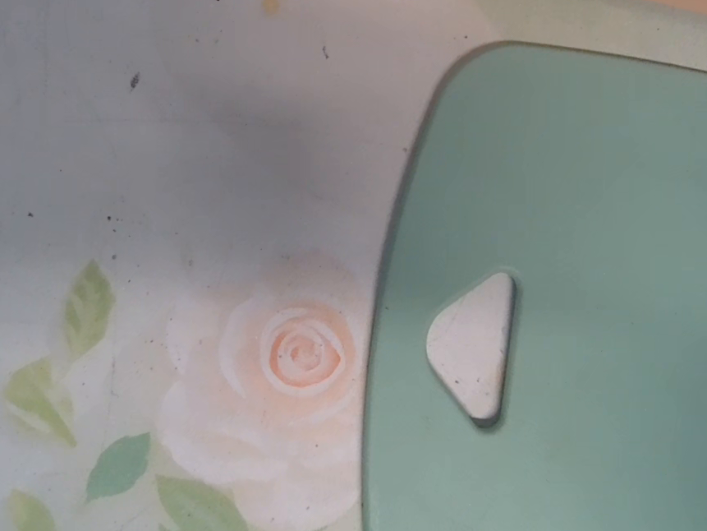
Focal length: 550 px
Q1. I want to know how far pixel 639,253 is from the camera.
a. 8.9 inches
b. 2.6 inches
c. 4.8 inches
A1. a

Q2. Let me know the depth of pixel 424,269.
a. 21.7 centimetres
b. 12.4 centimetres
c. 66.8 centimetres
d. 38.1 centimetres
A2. a

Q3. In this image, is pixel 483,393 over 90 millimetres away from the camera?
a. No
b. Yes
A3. b

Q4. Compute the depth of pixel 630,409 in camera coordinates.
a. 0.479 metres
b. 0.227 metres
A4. b

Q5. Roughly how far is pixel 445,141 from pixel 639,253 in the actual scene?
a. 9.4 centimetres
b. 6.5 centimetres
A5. a

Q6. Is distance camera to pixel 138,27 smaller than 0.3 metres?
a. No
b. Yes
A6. b

